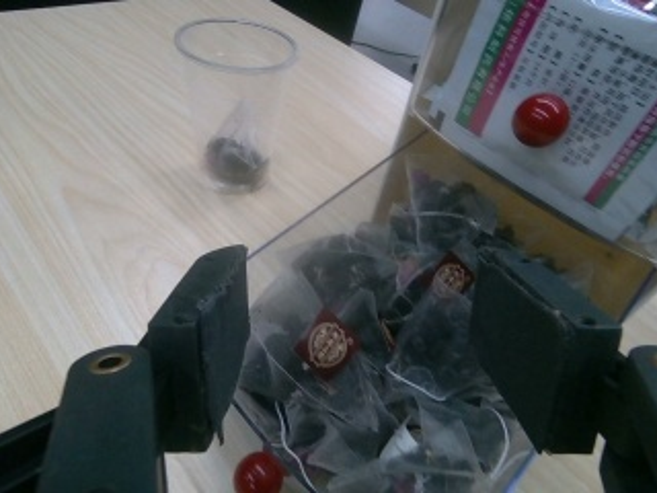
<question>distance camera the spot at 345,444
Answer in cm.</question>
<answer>Around 15.0 centimeters</answer>
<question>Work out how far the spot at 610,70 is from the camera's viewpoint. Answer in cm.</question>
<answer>Around 13.6 centimeters</answer>
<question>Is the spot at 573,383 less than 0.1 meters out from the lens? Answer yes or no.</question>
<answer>Yes</answer>
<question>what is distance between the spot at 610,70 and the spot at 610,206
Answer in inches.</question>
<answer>Around 1.8 inches</answer>
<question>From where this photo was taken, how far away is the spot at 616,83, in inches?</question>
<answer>Around 5.4 inches</answer>
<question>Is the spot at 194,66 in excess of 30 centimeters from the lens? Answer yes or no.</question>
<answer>No</answer>
